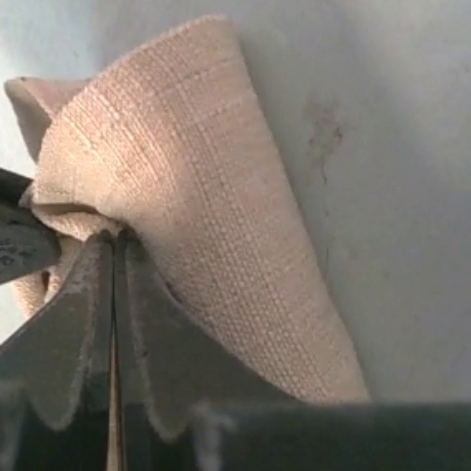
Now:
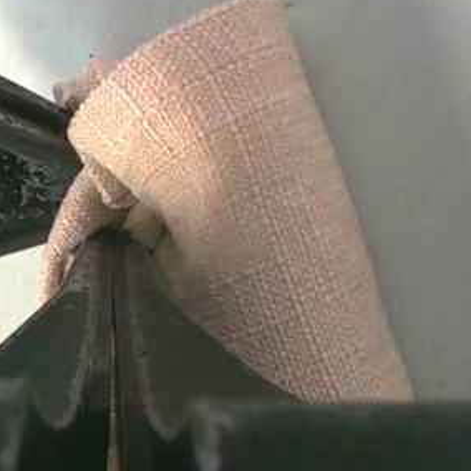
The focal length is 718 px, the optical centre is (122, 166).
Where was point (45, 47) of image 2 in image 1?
out of view
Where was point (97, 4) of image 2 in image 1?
[22, 9]
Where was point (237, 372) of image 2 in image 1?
on the gripper
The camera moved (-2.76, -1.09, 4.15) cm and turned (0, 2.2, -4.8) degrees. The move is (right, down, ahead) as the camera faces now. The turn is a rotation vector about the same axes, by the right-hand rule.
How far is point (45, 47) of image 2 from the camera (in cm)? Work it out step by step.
Same point in image 1: out of view, so can't triangulate
Depth ~ 19.0 cm
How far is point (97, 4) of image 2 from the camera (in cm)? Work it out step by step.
Same point in image 1: (22, 9)
Lens distortion: small
Corrected for the turn = (22, 9) rotated by (0, -2.2, 4.8) degrees = (7, -1)
Shift in x = 7 - 97 = -90 px
Pixels from centre = 7 - 122 = -115 px
Depth = (focal length * move right - pixels from centre * move ahead) / shift = (718 * (-2.76) - (-115) * 4.15) / (-90) = (-1981.68 - (-477.25)) / (-90) = -1504.43 / (-90) = 16.7 cm
